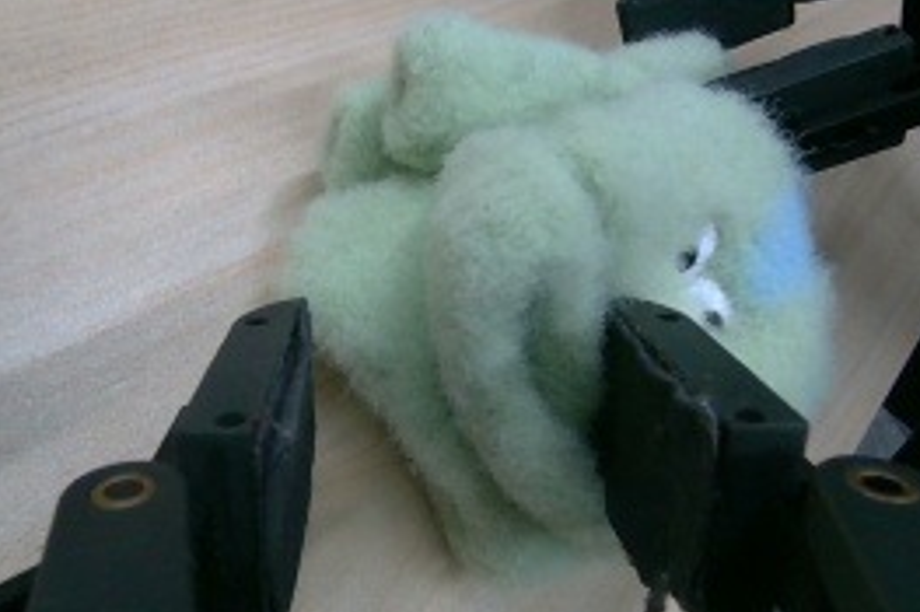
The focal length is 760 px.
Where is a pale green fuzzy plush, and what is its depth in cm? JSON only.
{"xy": [540, 166], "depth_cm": 10.0}
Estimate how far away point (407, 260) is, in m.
0.113
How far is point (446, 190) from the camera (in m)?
0.099
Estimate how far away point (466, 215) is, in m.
0.099
